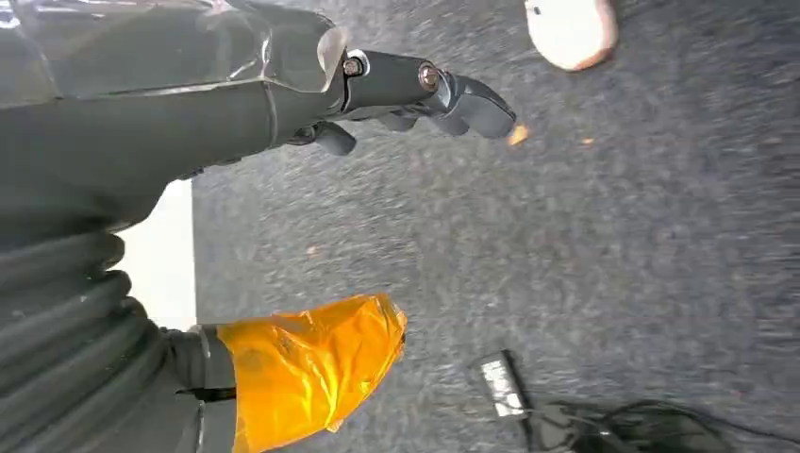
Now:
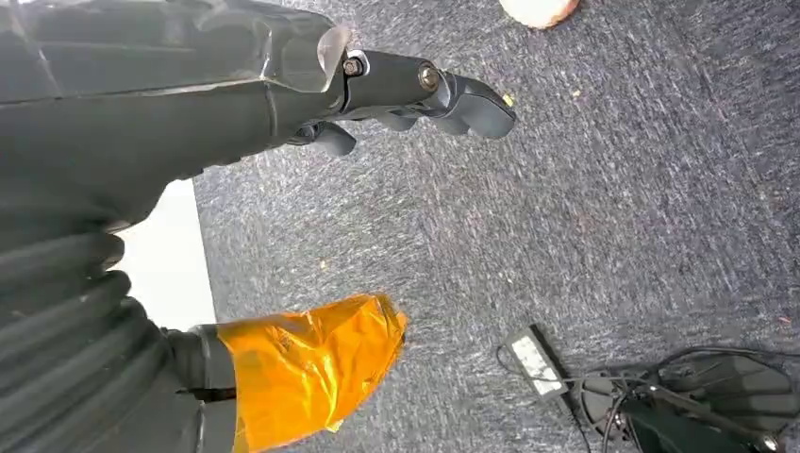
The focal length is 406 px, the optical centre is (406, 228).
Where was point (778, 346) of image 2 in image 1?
[722, 414]
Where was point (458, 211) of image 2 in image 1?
[453, 229]
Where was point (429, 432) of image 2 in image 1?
[389, 429]
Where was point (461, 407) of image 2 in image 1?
[424, 411]
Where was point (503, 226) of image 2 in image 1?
[493, 252]
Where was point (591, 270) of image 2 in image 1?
[570, 311]
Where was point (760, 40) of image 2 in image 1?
[767, 132]
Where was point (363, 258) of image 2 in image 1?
[353, 252]
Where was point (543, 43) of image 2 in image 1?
[566, 84]
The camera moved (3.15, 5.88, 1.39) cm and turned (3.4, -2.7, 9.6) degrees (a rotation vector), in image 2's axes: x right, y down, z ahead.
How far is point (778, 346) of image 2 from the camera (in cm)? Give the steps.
In image 1: (722, 414)
Lens distortion: small
With the camera's turn undone = (722, 414) rotated by (-3.4, 2.7, -9.6) degrees = (794, 391)
Parallax in y = 391 - 346 = 45 px
Pixels from centre = 391 - 228 = 163 px
Depth = (focal length · move down - pixels from centre · move ahead) / parallax = (406 · 5.88 - 163 · 1.39) / 45 = (2387.28 - 226.57) / 45 = 2160.71 / 45 = 48.0 cm
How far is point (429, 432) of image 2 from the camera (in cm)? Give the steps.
In image 1: (389, 429)
Lens distortion: small
With the camera's turn undone = (389, 429) rotated by (-3.4, 2.7, -9.6) degrees = (445, 458)
Parallax in y = 458 - 432 = 26 px
Pixels from centre = 458 - 228 = 230 px
Depth = (focal length · move down - pixels from centre · move ahead) / parallax = (406 · 5.88 - 230 · 1.39) / 26 = (2387.28 - 319.7) / 26 = 2067.58 / 26 = 79.5 cm
